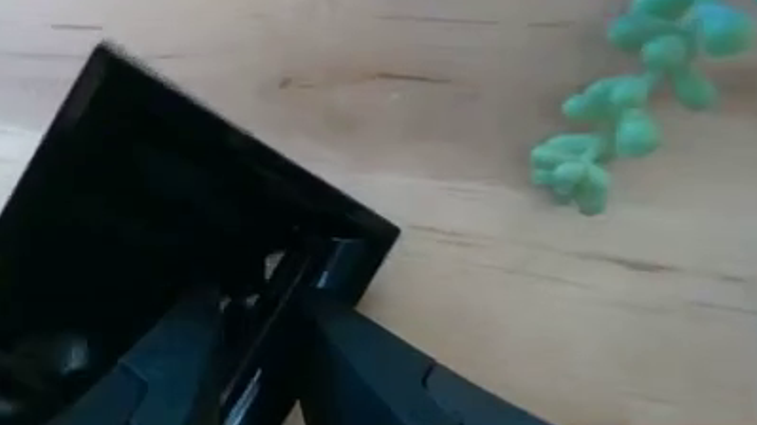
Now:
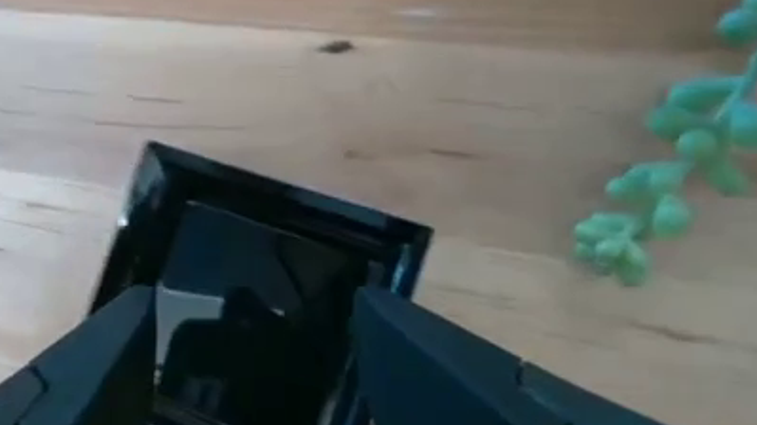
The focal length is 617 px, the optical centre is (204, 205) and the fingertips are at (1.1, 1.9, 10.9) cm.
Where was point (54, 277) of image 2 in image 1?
out of view
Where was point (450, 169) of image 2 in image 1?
[398, 95]
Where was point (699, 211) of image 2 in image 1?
[666, 128]
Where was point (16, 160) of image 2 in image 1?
out of view
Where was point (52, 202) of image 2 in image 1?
out of view
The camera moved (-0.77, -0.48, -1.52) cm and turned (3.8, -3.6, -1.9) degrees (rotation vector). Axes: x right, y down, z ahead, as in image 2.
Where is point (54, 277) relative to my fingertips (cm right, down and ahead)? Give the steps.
Same point in image 1: out of view, so can't triangulate
Depth by eye ≈ 15.8 cm
Right of the camera = (x − centre x) × depth ÷ focal length = (54 − 204) × 15.8 ÷ 617 = -3.8 cm
Down from the camera = (y − centre y) × depth ÷ focal length = (277 − 205) × 15.8 ÷ 617 = 1.8 cm
Offset = (right, down, depth) − fingertips = (-3.8, 1.8, 15.8) − (1.1, 1.9, 10.9) = (-4.9, -0.1, 4.9) cm
Would the fingertips close on that exact spot? no
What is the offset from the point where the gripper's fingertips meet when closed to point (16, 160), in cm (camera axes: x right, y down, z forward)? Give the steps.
Same point in image 1: out of view, so can't triangulate
Depth by eye ≈ 16.7 cm
Right of the camera = (x − centre x) × depth ÷ focal length = (16 − 204) × 16.7 ÷ 617 = -5.1 cm
Down from the camera = (y − centre y) × depth ÷ focal length = (160 − 205) × 16.7 ÷ 617 = -1.2 cm
Offset = (right, down, depth) − fingertips = (-5.1, -1.2, 16.7) − (1.1, 1.9, 10.9) = (-6.2, -3.1, 5.8) cm
Would the fingertips close on that exact spot? no
